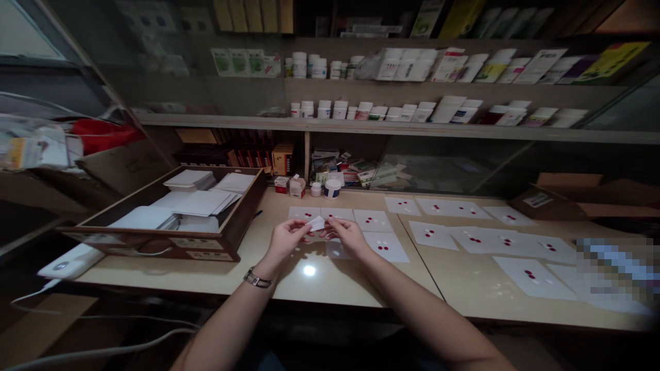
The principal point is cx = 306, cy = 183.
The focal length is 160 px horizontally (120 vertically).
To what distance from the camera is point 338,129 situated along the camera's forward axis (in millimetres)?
443

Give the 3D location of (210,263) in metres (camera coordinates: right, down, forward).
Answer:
(-0.219, 0.241, 0.372)

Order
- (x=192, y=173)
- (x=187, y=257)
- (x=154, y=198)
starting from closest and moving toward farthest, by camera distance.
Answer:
(x=187, y=257) < (x=154, y=198) < (x=192, y=173)

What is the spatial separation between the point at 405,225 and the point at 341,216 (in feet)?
0.615

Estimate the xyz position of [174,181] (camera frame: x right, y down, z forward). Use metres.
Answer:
(-0.409, -0.012, 0.504)

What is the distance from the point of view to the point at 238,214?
383mm

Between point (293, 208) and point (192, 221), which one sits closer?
point (192, 221)

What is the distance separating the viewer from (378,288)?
0.986ft

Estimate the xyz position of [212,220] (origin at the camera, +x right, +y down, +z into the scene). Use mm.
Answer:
(-233, 120, 401)

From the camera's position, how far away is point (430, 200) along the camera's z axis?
59.0 cm

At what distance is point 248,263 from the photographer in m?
0.371

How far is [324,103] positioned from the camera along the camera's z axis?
43.2 centimetres

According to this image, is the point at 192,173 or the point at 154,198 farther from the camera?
the point at 192,173

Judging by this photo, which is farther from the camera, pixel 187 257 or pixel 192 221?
pixel 192 221

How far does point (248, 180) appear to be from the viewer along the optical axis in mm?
537

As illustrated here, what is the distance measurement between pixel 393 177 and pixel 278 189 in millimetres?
437

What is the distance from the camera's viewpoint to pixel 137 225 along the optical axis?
37.3cm

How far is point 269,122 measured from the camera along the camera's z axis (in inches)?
17.34

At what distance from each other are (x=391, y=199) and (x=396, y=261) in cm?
27.5

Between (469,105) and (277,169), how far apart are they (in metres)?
0.623

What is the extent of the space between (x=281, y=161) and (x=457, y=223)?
64.8 cm

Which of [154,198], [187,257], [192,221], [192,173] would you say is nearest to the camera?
[187,257]

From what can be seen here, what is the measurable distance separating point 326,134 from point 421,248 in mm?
699
